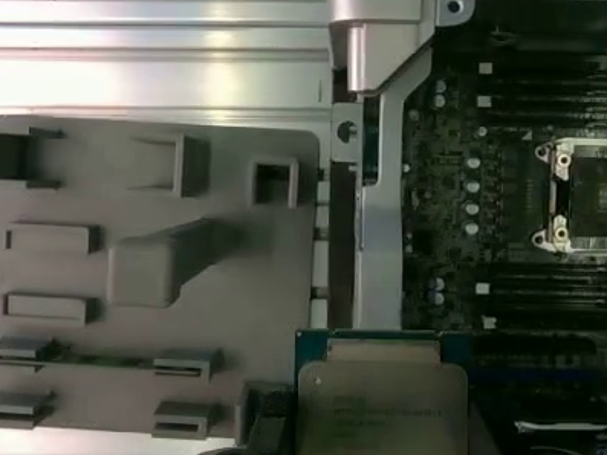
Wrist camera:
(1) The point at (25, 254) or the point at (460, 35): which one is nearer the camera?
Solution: The point at (460, 35).
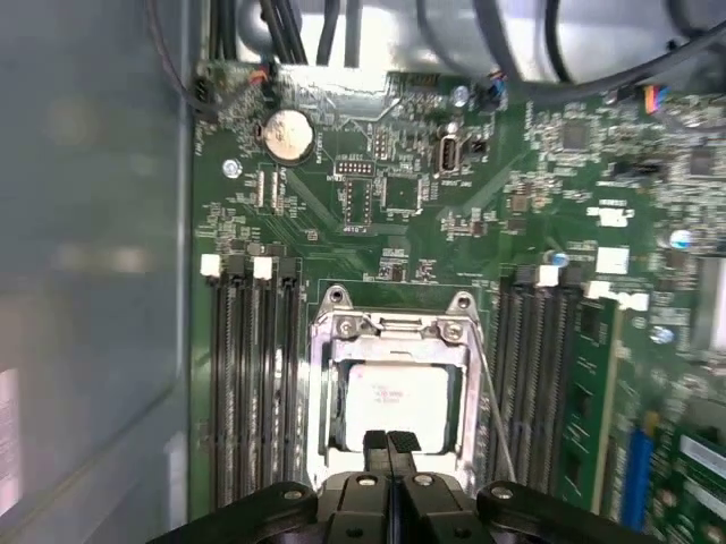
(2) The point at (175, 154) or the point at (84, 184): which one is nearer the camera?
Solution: The point at (84, 184).
